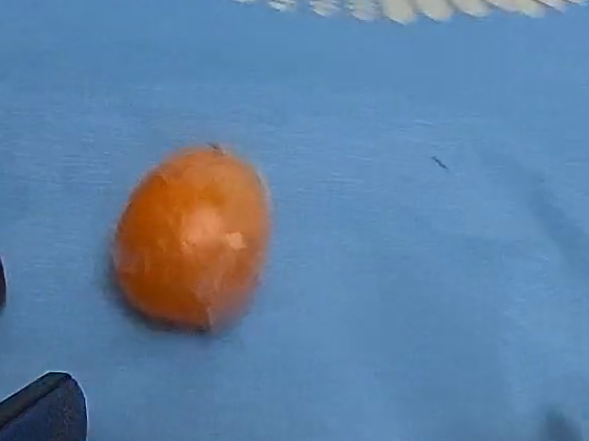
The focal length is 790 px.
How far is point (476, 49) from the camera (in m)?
0.268
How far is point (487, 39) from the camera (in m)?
0.276
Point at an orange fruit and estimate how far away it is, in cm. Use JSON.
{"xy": [191, 238], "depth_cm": 16.1}
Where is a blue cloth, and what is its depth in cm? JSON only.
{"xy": [555, 149], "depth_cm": 22.9}
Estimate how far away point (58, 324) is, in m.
0.163
